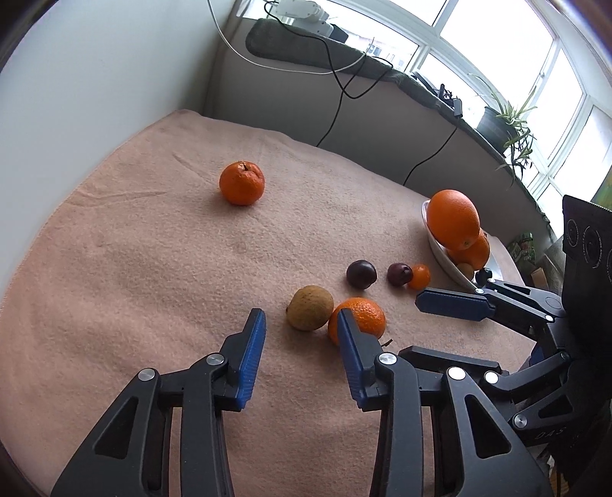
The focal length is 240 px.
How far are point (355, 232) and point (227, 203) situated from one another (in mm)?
131

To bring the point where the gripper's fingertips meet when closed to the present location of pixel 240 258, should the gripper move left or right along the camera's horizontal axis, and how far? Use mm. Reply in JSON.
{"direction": "left", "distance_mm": 44}

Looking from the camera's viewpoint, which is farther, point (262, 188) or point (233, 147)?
point (233, 147)

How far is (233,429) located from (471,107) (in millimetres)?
1666

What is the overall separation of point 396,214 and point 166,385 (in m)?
0.314

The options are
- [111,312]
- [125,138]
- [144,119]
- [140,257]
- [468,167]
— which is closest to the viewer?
[111,312]

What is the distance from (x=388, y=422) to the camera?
5.0 cm

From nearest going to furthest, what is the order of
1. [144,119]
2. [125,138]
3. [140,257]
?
[140,257] → [125,138] → [144,119]

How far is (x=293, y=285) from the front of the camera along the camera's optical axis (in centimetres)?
16.8

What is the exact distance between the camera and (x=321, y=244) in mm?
210

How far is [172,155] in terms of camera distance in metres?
0.213

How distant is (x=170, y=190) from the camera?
0.600 ft

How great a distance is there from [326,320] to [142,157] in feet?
0.786

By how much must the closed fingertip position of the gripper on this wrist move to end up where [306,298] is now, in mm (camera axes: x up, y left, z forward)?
(8, -3, 10)

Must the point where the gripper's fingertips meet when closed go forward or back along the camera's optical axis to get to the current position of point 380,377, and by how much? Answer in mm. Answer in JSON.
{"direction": "back", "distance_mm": 58}

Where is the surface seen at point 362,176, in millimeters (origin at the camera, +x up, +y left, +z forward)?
(119, -92, 337)

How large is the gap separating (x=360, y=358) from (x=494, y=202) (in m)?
0.819

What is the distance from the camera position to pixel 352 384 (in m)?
0.077

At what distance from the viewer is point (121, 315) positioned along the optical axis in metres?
0.105

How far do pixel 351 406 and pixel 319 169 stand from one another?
0.898 feet

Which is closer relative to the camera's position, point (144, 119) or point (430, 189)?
point (144, 119)

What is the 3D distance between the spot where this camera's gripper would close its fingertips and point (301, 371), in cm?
3.5

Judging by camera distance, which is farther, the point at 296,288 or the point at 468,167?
the point at 468,167

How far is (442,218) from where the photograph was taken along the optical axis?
221 millimetres

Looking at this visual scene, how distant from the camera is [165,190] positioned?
18.1 centimetres

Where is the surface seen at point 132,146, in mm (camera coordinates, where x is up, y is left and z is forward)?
(120, 190, 192)

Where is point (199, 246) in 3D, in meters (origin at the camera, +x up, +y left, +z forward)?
(0.006, 0.074, 0.160)
